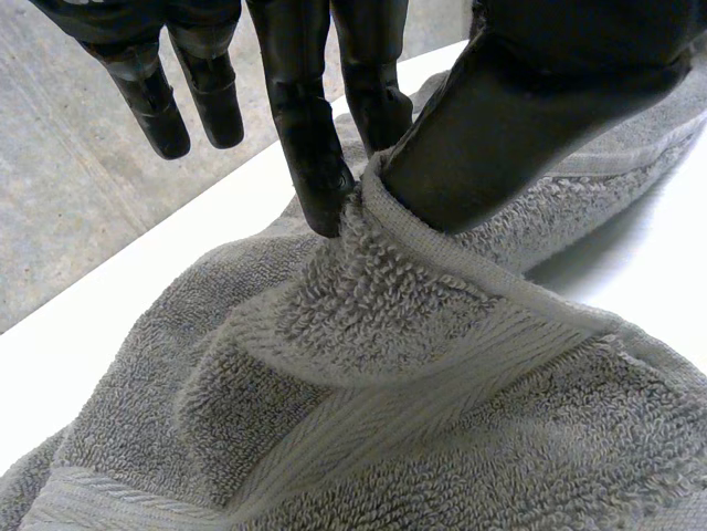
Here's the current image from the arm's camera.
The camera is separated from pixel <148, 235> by 0.668 m.
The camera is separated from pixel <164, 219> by 0.704 m.
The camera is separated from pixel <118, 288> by 0.537 m.
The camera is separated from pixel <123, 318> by 0.459 m.
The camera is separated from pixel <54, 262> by 0.606 m.
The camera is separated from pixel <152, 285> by 0.494 m.
